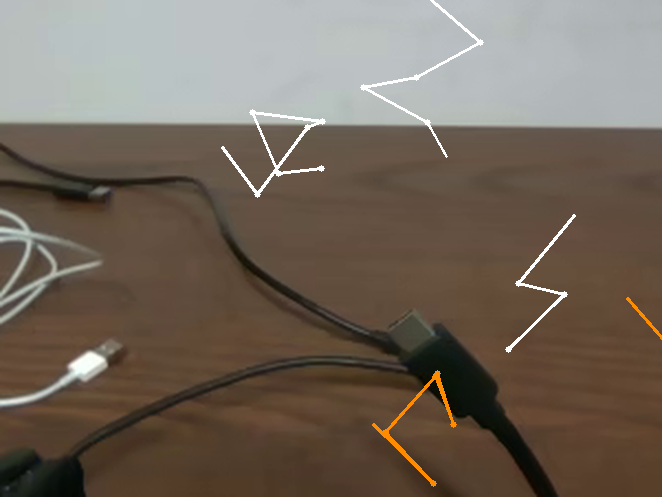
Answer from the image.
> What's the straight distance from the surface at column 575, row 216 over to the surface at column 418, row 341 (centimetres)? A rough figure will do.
36 cm
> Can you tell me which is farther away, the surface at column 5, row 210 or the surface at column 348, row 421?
The surface at column 5, row 210
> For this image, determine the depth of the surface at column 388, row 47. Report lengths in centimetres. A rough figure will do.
58 cm
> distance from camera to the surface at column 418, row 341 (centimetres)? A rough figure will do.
15 cm
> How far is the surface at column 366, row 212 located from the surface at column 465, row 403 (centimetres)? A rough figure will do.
34 cm
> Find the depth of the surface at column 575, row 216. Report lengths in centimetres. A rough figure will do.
47 cm
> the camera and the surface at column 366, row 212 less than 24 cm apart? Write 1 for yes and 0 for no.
0
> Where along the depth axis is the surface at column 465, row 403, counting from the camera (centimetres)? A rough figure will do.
15 cm
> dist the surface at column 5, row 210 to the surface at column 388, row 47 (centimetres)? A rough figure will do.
31 cm
